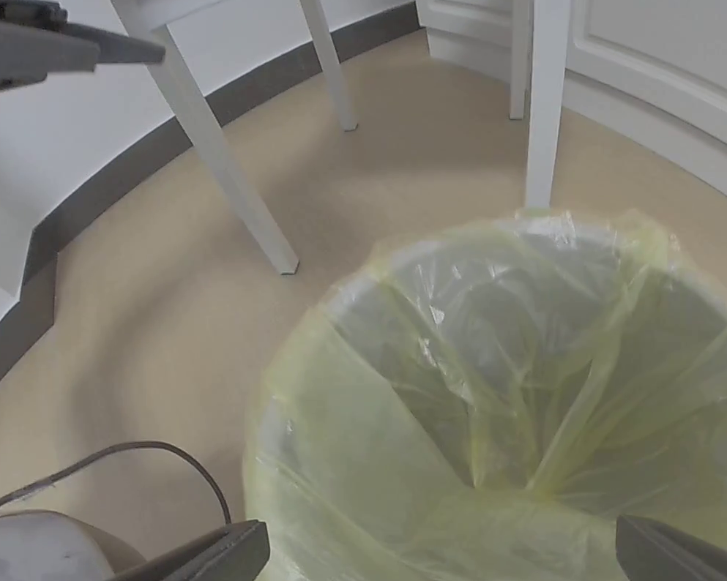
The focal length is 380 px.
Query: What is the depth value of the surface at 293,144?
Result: 78.7 centimeters
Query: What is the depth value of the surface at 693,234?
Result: 40.6 centimeters
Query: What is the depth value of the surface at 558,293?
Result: 17.9 centimeters
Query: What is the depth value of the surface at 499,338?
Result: 20.0 centimeters
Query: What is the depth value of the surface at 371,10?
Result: 95.5 centimeters
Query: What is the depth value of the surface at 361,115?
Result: 78.9 centimeters
